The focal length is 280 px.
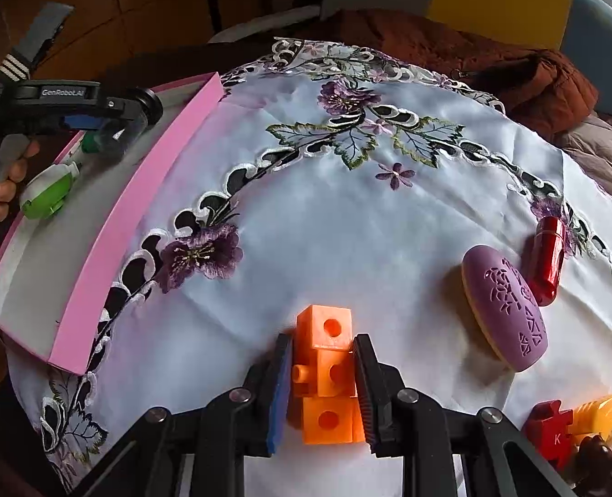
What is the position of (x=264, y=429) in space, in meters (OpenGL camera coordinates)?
(-0.012, -0.050, -0.065)

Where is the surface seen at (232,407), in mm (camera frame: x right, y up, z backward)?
(-22, -46, -70)

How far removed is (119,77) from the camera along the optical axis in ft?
1.493

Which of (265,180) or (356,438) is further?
(265,180)

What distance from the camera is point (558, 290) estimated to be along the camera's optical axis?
13.7 centimetres

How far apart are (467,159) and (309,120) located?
0.466ft

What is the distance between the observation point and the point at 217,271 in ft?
0.500

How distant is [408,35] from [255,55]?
37.8cm

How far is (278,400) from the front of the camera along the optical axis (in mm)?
78

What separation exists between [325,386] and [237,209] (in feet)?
0.399

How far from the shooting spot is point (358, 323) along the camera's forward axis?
136mm

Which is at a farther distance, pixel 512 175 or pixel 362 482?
pixel 512 175

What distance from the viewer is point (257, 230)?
0.165 m

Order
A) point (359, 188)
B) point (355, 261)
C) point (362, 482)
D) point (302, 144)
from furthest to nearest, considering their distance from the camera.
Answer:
1. point (302, 144)
2. point (359, 188)
3. point (355, 261)
4. point (362, 482)

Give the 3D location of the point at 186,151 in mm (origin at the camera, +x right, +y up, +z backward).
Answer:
(-105, 85, -218)

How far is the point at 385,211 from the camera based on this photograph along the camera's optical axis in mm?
172

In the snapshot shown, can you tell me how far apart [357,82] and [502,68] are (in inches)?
14.79

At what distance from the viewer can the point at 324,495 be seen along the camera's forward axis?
9.0 centimetres

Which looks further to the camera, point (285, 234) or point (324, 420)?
point (285, 234)

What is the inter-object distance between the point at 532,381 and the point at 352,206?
159mm

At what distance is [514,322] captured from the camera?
0.108m

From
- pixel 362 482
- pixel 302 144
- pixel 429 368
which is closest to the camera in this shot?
pixel 362 482

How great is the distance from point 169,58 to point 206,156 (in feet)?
1.463
